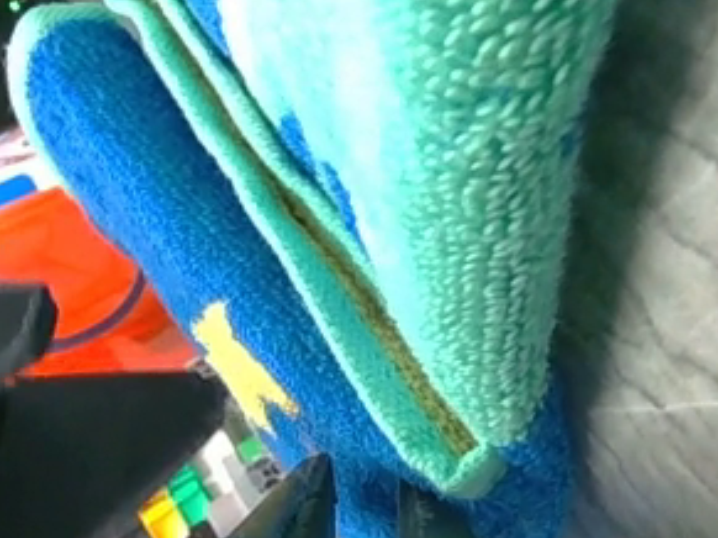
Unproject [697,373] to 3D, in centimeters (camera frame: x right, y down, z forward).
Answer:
(2.8, 0.9, 7.8)

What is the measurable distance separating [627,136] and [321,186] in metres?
0.064

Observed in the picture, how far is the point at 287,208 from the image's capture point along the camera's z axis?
0.139 m

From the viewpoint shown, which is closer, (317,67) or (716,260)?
(716,260)

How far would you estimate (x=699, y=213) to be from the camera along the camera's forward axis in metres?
0.067

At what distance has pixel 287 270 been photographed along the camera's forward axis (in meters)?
0.142

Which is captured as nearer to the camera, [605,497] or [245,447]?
[605,497]

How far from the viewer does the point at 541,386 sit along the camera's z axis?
99mm

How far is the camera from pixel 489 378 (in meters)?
0.093

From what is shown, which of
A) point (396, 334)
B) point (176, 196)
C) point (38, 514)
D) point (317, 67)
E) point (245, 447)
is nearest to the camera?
point (317, 67)

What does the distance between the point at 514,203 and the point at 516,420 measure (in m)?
0.034

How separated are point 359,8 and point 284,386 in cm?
8.6

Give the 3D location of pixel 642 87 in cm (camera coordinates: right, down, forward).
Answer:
(1.9, -1.2, 6.6)

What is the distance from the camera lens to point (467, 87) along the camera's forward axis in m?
0.064

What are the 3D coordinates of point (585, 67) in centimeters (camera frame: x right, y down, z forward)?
(1.5, -1.3, 6.4)

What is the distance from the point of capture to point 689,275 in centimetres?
7.2

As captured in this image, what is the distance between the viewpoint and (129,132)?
6.00 inches

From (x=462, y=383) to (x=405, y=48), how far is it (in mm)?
41

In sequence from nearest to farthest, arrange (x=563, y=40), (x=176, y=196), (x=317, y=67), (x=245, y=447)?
(x=563, y=40)
(x=317, y=67)
(x=176, y=196)
(x=245, y=447)

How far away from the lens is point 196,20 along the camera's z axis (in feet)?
0.498

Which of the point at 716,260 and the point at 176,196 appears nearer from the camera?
the point at 716,260

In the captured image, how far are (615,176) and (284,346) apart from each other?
7.5 cm
